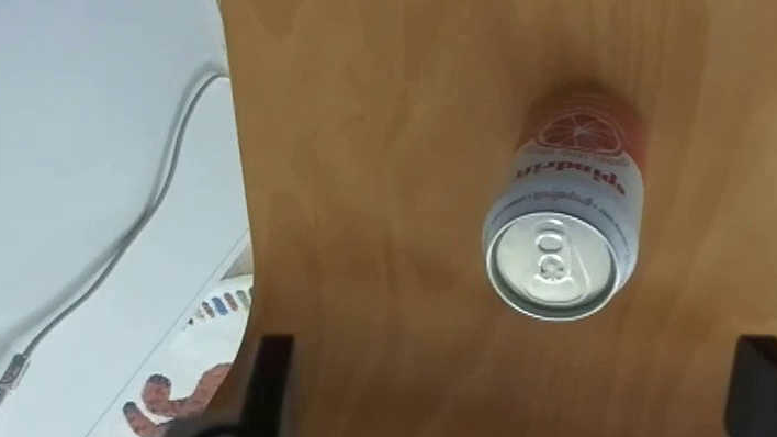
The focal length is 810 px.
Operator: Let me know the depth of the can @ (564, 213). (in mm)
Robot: 330 millimeters
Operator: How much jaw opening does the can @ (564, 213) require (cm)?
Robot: 5.8 centimeters
